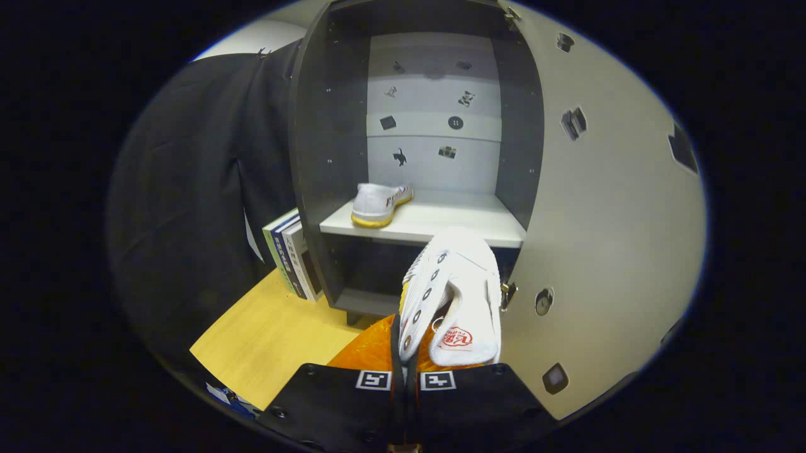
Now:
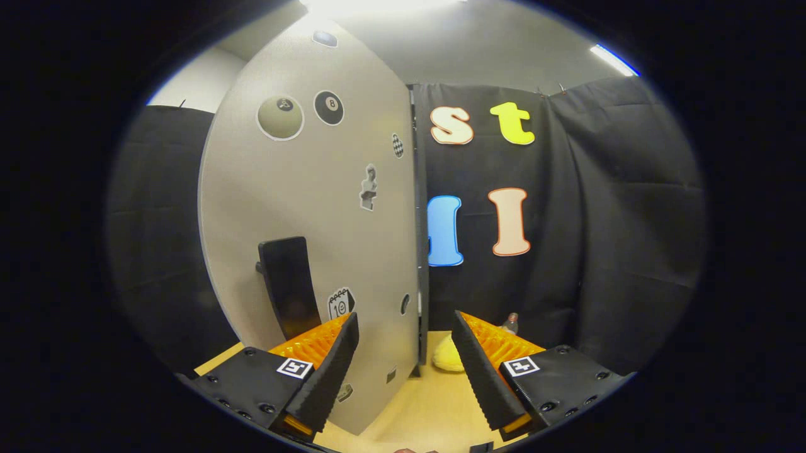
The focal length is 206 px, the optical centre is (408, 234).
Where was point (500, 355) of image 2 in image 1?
moved
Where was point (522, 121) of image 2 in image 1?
out of view
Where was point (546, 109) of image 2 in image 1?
out of view
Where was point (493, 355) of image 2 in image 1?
moved
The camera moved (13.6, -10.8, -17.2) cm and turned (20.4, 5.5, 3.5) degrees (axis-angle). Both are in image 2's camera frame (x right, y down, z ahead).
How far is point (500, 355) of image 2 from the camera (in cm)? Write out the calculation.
In image 1: it moved, so can't triangulate
Depth by eye: about 8.4 cm
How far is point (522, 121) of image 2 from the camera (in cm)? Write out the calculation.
In image 1: out of view, so can't triangulate
Depth by eye: about 66.2 cm
